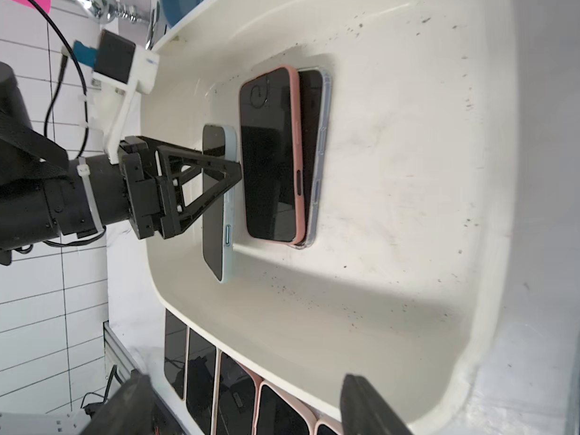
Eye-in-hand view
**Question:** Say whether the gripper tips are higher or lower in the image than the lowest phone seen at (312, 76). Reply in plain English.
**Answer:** The gripper tips are lower in the image.

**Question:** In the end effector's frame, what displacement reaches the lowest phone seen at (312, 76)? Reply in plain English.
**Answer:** Should be 2.1 inches right, 2.5 inches up and 9.1 inches forward.

